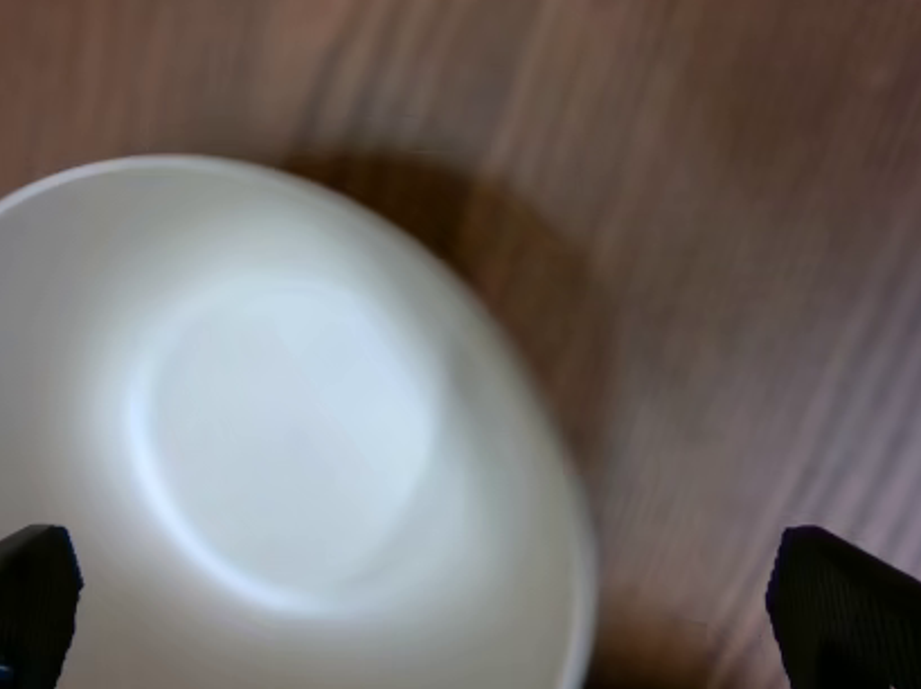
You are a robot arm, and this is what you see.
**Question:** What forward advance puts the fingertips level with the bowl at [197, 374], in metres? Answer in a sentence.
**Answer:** The remaining forward travel before the fingers are even with the bowl at [197, 374] is 0.118 metres.

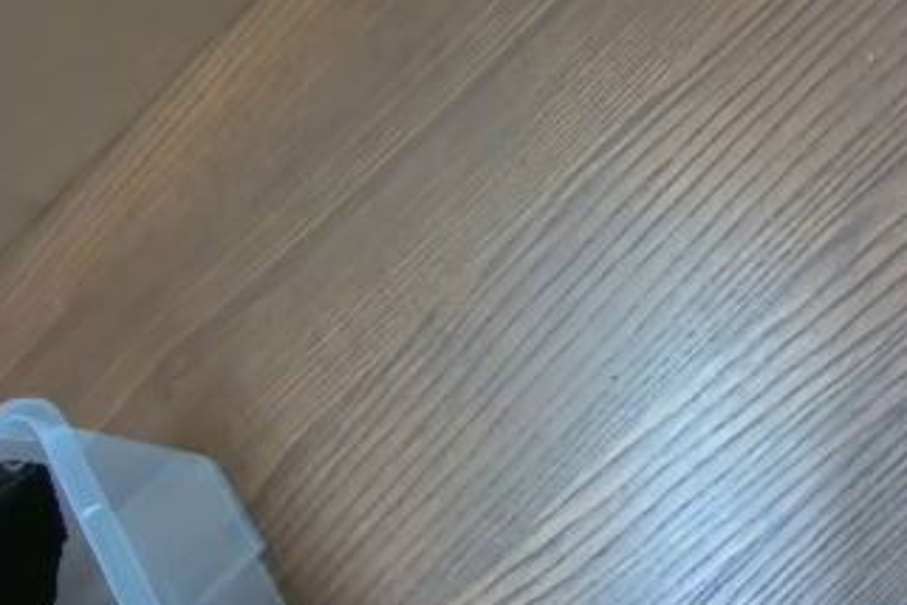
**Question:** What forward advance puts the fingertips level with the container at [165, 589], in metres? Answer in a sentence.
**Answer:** The remaining forward travel before the fingers are even with the container at [165, 589] is 0.203 metres.

